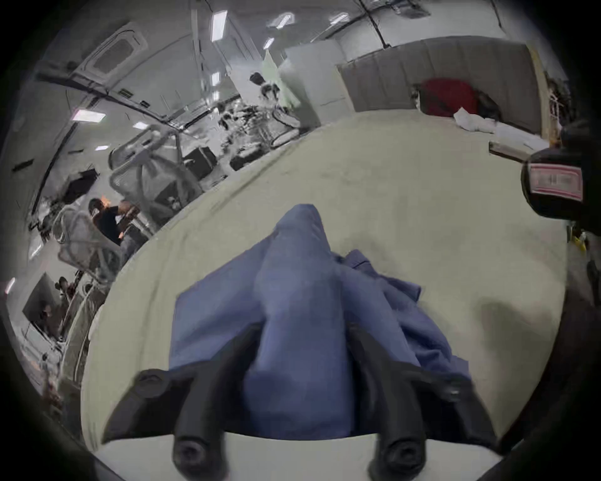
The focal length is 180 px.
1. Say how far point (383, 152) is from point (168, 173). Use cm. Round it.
Around 113 cm.
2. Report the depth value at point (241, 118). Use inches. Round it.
Around 105 in.
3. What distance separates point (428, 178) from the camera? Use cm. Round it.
Around 22 cm.
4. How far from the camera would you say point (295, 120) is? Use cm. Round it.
Around 251 cm.
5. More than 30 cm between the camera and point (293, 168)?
Yes.
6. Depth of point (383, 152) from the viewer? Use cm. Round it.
Around 35 cm.
